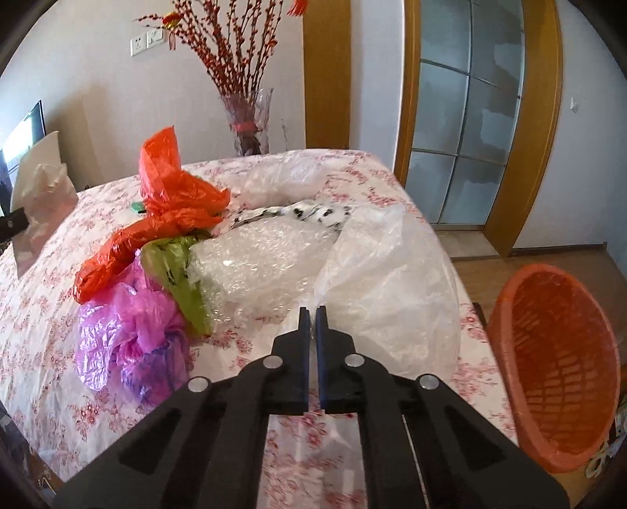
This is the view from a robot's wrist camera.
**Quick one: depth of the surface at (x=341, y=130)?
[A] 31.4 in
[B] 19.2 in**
[A] 31.4 in

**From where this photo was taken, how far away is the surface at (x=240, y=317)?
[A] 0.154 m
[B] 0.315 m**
[A] 0.154 m

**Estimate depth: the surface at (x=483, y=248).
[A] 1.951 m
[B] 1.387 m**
[B] 1.387 m

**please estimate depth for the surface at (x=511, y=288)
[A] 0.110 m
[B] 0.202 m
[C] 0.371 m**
[B] 0.202 m

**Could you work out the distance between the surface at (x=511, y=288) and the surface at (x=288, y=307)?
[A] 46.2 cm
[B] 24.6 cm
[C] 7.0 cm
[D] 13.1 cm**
[B] 24.6 cm

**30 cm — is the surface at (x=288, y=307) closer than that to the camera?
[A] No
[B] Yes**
[B] Yes

